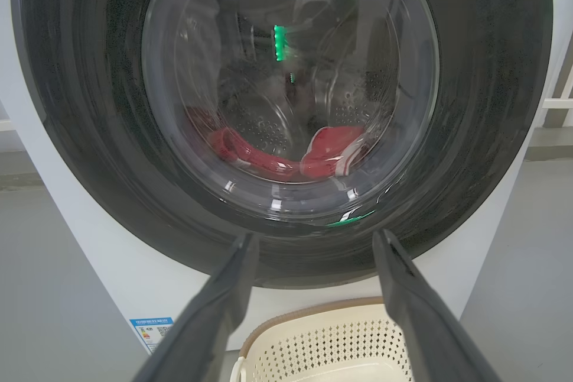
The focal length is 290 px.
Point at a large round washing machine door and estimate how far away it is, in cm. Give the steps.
Position in the image: (478, 159)
Opposite edges: (48, 135), (526, 135)
Size in the image = 526 - 48 = 478 px
True size: about 45.0 cm
Depth = focal length * true size / size in the image = 290 * 45.0 / 478 = 27.3 cm
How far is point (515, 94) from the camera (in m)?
0.266
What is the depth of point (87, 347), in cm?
50.4
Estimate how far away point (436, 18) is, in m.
0.244
